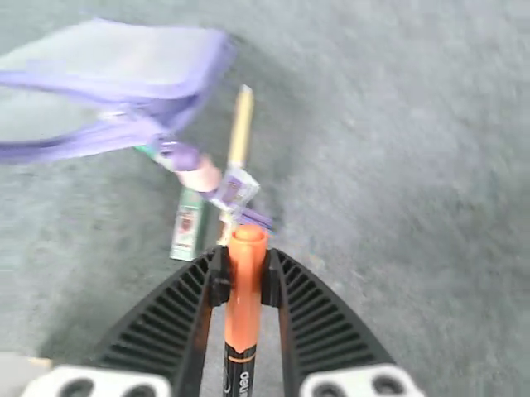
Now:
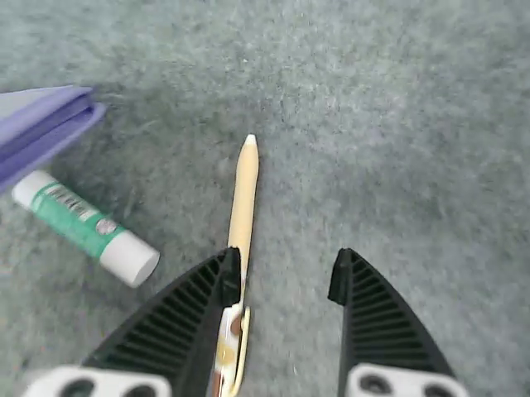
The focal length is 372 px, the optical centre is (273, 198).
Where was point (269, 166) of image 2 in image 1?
[258, 114]
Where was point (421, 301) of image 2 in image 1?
[347, 189]
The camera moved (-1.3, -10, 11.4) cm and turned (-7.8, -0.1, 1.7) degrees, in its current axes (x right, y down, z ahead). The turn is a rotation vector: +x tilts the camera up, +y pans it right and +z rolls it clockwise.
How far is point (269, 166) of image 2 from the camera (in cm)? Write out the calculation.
Same point in image 1: (258, 114)
Lens distortion: small
With the camera's turn undone = (258, 114) rotated by (7.8, 0.1, -1.7) degrees = (255, 59)
Shift in y = 59 - 166 = -107 px
Pixels from centre = 59 - 198 = -139 px
Depth = (focal length × move down - pixels from centre × move ahead) / shift = (372 × (-10) - (-139) × 11.4) / (-107) = (-3720 - (-1584.6)) / (-107) = -2135.4 / (-107) = 20.0 cm
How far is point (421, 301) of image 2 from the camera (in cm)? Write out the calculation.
Same point in image 1: (347, 189)
Lens distortion: small
With the camera's turn undone = (347, 189) rotated by (7.8, 0.1, -1.7) degrees = (348, 136)
Shift in y = 136 - 301 = -165 px
Pixels from centre = 136 - 198 = -62 px
Depth = (focal length × move down - pixels from centre × move ahead) / shift = (372 × (-10) - (-62) × 11.4) / (-165) = (-3720 - (-706.8)) / (-165) = -3013.2 / (-165) = 18.3 cm
